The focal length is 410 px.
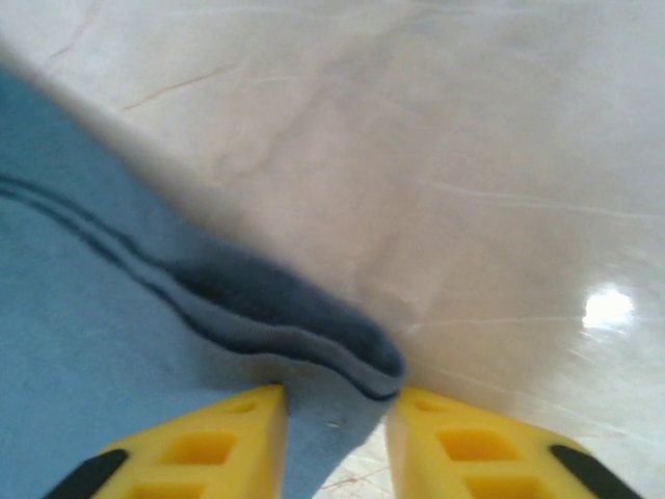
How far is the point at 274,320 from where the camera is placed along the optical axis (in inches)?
3.31

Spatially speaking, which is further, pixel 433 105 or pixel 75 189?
pixel 75 189

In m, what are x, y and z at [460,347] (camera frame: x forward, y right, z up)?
(0.079, 0.026, -0.019)

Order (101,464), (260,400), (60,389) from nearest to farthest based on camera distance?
(101,464)
(260,400)
(60,389)

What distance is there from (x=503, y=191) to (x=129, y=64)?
0.232 ft

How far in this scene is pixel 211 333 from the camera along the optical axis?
0.285 ft

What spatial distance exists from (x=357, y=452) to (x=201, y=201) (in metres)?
0.070

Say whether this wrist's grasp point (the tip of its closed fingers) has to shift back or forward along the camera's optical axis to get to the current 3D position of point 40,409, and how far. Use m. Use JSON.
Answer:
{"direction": "forward", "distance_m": 0.018}

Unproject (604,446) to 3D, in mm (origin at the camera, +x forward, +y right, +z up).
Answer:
(79, 54, -38)

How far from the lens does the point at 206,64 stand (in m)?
0.071

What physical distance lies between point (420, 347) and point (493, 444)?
0.021 metres

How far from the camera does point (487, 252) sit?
70mm

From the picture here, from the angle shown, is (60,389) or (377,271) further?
(60,389)

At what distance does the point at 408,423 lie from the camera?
2.78 inches

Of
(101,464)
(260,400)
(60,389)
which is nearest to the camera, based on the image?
(101,464)

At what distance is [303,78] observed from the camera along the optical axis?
68mm

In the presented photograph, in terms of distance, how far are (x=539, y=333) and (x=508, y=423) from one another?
0.056ft

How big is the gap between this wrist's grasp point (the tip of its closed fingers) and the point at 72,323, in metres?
0.065

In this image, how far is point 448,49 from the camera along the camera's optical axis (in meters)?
0.060

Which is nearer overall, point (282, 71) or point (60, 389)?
point (282, 71)

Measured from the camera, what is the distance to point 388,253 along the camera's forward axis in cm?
7.6

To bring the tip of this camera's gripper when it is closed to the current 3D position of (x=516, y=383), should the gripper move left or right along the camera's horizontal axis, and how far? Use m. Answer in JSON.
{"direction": "right", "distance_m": 0.035}

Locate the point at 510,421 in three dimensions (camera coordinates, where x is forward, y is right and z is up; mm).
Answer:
(70, 32, -30)

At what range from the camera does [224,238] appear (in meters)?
0.084

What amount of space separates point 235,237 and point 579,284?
64 mm

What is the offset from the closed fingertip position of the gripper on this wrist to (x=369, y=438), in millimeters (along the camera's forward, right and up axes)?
(3, 8, -9)

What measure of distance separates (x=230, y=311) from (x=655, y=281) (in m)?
0.076
